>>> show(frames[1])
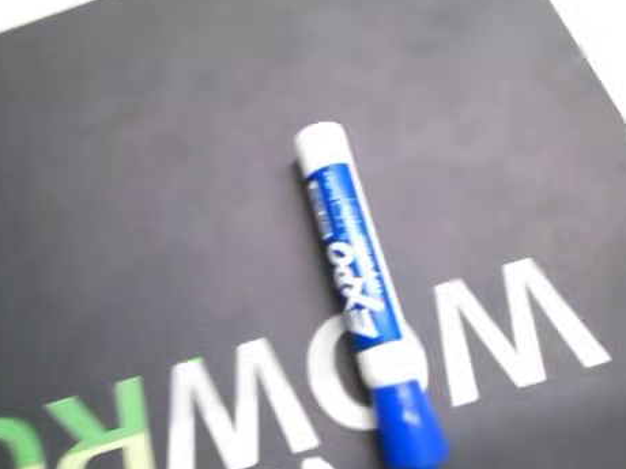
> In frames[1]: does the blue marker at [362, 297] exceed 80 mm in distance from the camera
Yes
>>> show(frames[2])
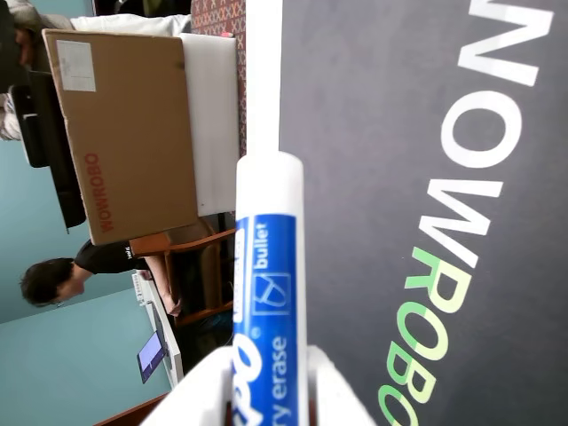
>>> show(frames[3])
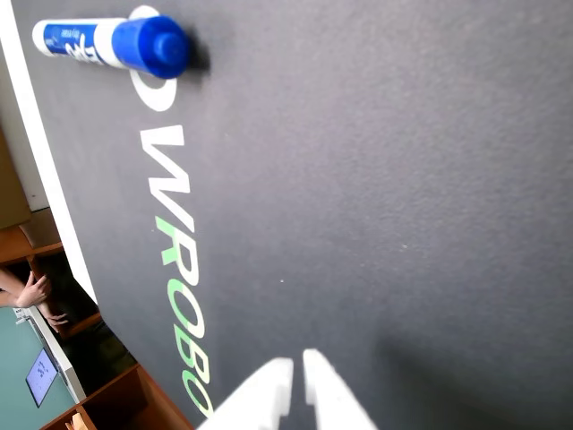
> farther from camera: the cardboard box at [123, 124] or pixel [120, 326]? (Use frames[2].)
pixel [120, 326]
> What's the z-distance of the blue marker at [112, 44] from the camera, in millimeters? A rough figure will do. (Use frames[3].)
104
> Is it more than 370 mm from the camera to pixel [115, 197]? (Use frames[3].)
No
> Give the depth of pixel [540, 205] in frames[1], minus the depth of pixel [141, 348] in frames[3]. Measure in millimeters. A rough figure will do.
-120
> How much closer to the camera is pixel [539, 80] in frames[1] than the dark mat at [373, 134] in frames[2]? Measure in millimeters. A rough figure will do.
29
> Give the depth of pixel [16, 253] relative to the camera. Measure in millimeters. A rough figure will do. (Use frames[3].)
1078
